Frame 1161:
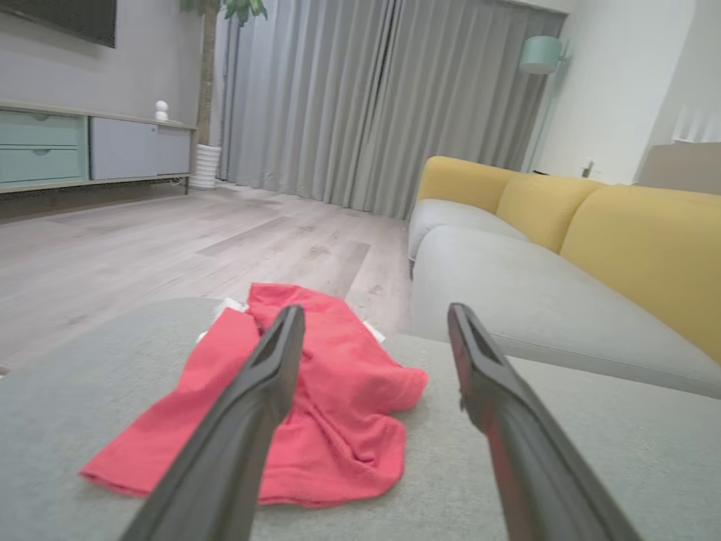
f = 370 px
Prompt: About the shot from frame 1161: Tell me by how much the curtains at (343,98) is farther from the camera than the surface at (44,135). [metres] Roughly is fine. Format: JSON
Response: {"result_m": 1.9}

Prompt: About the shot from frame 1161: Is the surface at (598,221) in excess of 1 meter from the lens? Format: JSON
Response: {"result": true}

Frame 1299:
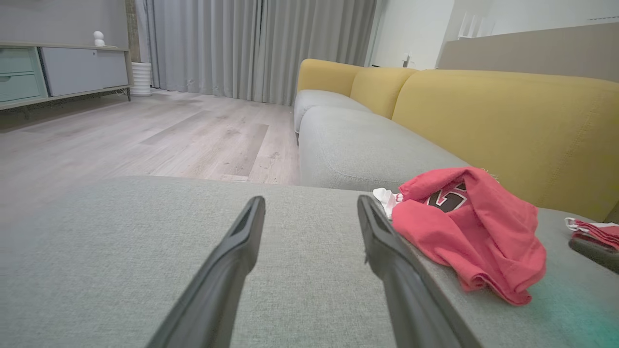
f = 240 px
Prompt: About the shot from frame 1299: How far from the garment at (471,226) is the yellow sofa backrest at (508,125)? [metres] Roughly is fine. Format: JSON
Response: {"result_m": 0.7}

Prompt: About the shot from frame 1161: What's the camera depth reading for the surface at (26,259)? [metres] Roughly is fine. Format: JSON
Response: {"result_m": 1.3}

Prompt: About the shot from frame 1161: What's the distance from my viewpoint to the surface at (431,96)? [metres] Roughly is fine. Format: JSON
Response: {"result_m": 3.4}

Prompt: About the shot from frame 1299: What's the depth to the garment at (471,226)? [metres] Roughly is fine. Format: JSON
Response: {"result_m": 0.3}

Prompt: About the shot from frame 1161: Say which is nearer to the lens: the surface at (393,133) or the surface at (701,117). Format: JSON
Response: {"result": "surface at (701,117)"}

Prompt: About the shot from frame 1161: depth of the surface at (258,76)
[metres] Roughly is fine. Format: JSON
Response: {"result_m": 3.5}

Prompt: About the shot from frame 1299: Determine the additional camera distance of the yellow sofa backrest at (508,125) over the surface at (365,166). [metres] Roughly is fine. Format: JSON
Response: {"result_m": 0.1}

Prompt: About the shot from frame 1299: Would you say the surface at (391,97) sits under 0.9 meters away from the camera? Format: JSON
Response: {"result": false}

